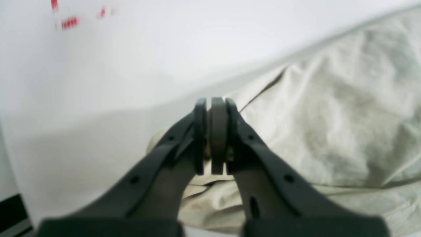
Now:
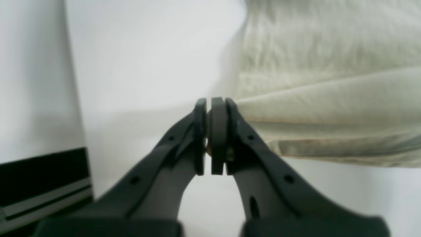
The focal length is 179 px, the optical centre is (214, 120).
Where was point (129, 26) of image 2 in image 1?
[54, 79]
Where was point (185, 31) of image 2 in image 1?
[117, 85]
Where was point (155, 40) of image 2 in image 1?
[86, 94]
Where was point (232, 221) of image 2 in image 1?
out of view
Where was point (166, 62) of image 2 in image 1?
[102, 117]
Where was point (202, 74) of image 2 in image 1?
[142, 127]
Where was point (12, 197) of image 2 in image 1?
out of view
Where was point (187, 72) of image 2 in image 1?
[126, 126]
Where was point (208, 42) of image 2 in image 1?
[143, 96]
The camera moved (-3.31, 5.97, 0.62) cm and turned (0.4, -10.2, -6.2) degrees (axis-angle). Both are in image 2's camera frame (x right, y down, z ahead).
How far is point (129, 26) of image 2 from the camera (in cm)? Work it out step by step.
In image 1: (54, 79)
Lens distortion: small
Corrected for the turn = (54, 79) rotated by (-0.4, 10.2, 6.2) degrees = (108, 72)
Parallax in y = 72 - 26 = 46 px
Pixels from centre = 72 - 120 = -48 px
Depth = (focal length * move down - pixels from centre * move ahead) / parallax = (179 * 5.97 - (-48) * 0.62) / 46 = (1068.63 - (-29.76)) / 46 = 1098.39 / 46 = 23.9 cm
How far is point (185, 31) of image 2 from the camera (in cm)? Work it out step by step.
In image 1: (117, 85)
Lens distortion: small
Corrected for the turn = (117, 85) rotated by (-0.4, 10.2, 6.2) degrees = (159, 81)
Parallax in y = 81 - 31 = 50 px
Pixels from centre = 81 - 120 = -39 px
Depth = (focal length * move down - pixels from centre * move ahead) / parallax = (179 * 5.97 - (-39) * 0.62) / 50 = (1068.63 - (-24.18)) / 50 = 1092.81 / 50 = 21.9 cm
